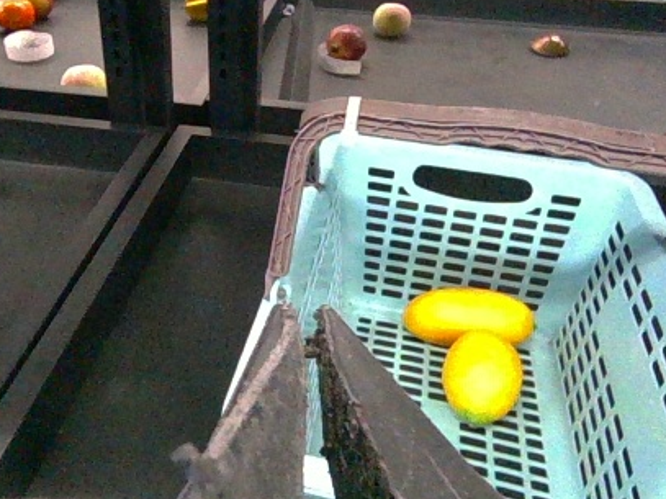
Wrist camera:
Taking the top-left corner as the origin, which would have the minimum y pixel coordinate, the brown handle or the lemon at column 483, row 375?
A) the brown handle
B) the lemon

A

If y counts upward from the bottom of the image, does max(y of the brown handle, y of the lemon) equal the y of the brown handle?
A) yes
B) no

A

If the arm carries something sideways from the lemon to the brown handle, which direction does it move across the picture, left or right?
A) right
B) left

A

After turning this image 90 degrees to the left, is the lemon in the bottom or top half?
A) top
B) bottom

A

